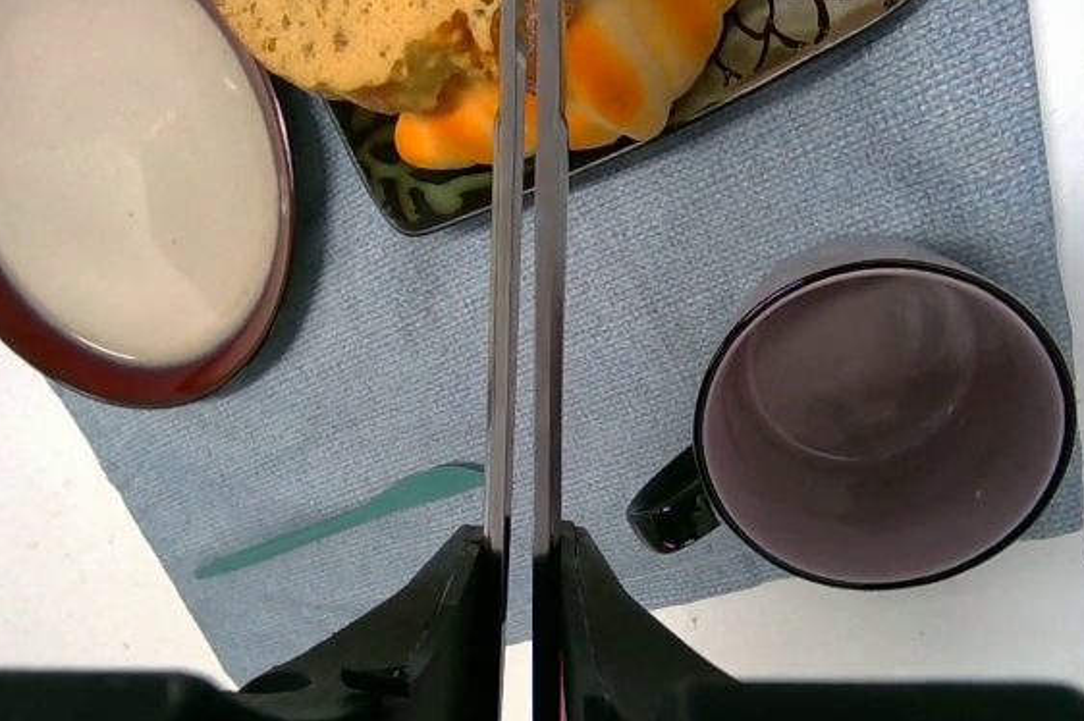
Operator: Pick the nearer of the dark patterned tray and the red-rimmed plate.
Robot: The dark patterned tray
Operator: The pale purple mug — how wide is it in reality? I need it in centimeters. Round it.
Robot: Approximately 9 cm
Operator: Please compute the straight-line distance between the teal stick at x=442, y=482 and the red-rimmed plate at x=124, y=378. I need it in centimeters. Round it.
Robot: Approximately 16 cm
